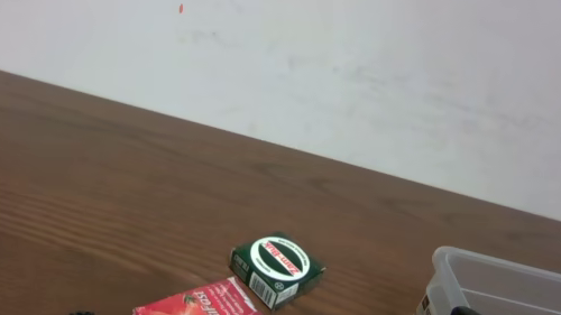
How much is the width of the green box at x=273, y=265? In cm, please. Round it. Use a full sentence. The width of the green box at x=273, y=265 is 6 cm.
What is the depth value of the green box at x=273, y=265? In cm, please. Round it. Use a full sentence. The scene depth at the green box at x=273, y=265 is 33 cm.
